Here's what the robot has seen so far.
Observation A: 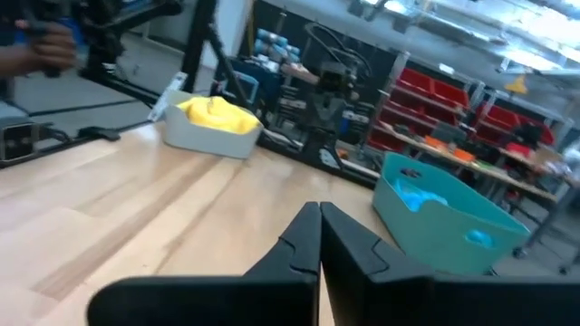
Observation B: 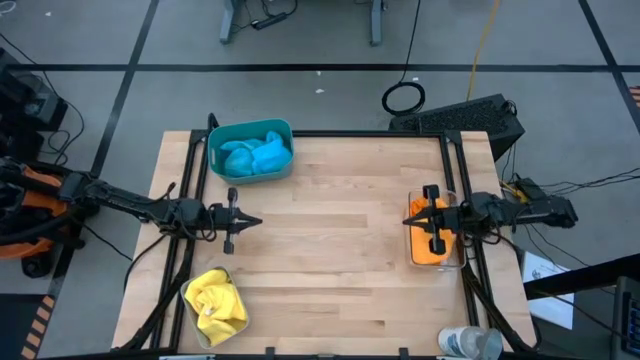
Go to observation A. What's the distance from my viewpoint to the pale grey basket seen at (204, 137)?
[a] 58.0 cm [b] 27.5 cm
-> a
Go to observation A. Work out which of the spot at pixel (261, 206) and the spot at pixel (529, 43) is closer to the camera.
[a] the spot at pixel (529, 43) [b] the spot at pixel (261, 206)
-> b
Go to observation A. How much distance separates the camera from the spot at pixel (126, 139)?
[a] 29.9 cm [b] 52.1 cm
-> b
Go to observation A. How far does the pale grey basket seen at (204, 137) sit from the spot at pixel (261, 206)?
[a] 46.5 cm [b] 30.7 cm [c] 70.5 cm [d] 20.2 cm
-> d
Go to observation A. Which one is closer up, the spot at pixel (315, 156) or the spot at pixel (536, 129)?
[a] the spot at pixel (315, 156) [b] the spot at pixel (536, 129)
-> a
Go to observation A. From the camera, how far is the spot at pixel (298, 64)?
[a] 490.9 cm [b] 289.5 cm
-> b
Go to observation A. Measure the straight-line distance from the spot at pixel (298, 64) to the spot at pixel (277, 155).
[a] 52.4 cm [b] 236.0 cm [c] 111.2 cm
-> b
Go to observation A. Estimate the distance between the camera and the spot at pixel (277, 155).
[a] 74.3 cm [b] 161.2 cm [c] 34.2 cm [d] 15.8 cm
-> a
